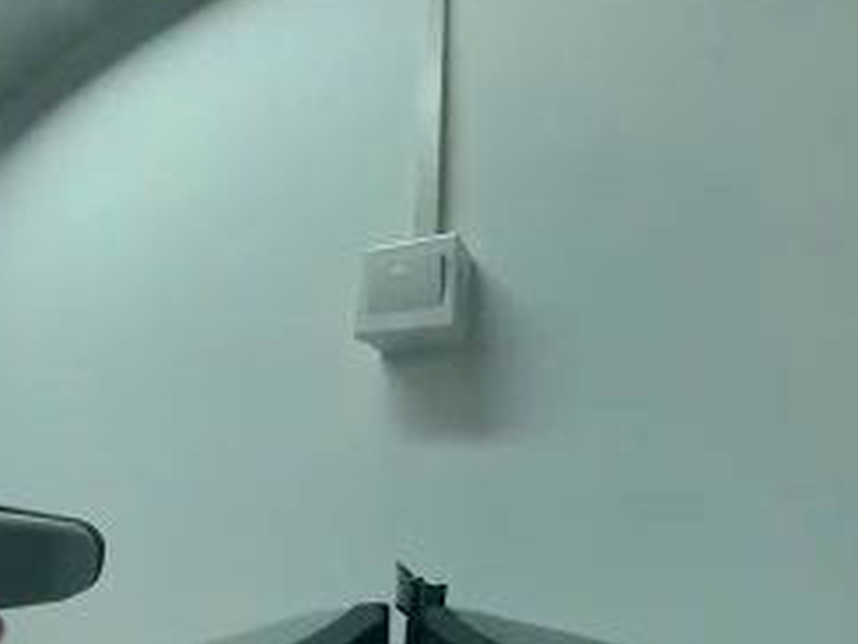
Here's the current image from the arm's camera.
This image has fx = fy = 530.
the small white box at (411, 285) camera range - 41 centimeters.
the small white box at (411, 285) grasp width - 9 centimeters.
